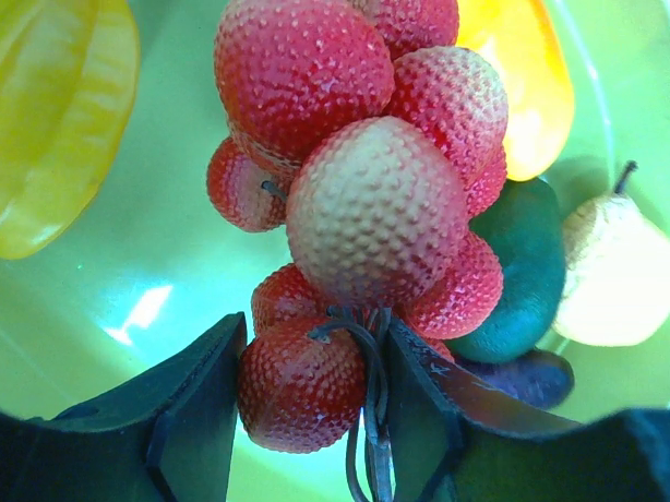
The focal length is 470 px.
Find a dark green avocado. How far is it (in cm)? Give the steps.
Location: (517, 226)
Opposite edges: (494, 362), (531, 181)
Size in pixels = √((531 − 494)² + (362 − 181)²) = 185 px
Actual size ≈ 9.2 cm
Depth = focal length × actual size / size in pixels = 470 × 9.2 / 185 = 23.4 cm
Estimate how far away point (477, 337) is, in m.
0.23
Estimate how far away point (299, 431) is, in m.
0.12
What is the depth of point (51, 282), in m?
0.19
